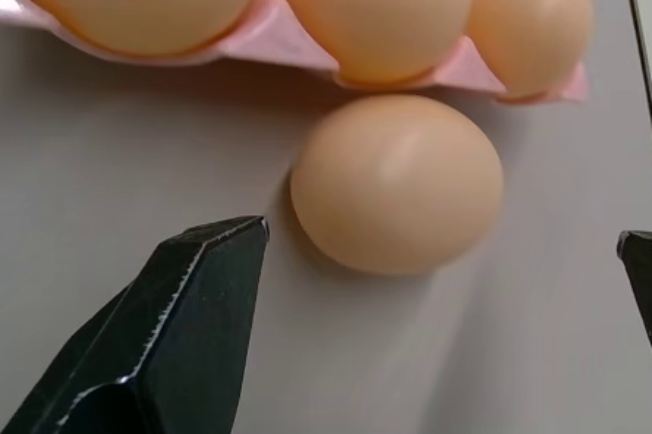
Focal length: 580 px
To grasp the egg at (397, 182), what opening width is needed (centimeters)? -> 4.6 cm
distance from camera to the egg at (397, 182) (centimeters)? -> 10.9 cm
